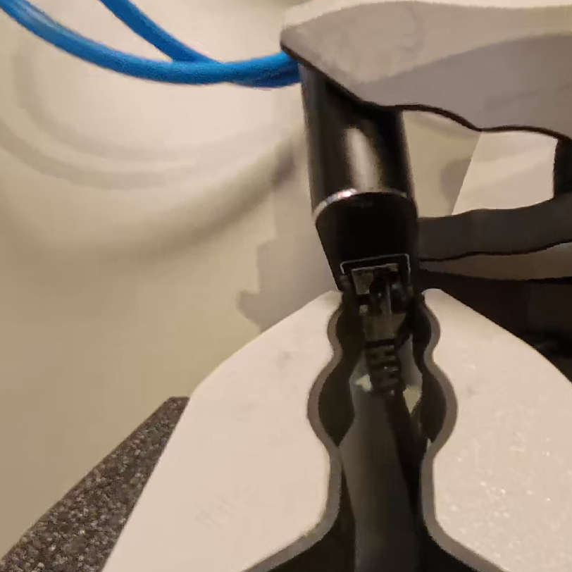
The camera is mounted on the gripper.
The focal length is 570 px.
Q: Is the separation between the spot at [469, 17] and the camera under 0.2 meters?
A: yes
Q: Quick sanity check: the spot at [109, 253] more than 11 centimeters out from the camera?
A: yes
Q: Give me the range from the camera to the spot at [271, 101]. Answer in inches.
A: Somewhere near 8.8 inches.
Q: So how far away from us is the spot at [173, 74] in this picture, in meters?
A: Looks like 0.161 meters.
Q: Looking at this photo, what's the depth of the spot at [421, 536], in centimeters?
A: Close to 7.1 centimeters.
